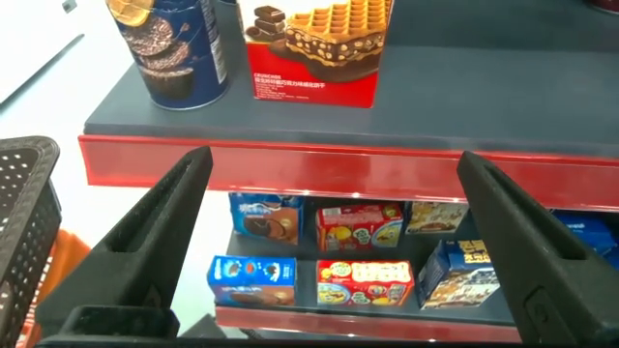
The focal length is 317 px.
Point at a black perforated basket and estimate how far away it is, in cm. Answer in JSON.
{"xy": [21, 222], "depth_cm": 24.2}
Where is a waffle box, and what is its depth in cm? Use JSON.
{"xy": [314, 48], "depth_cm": 21.2}
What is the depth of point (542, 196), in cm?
22.9
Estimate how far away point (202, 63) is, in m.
0.225
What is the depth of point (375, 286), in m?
0.481
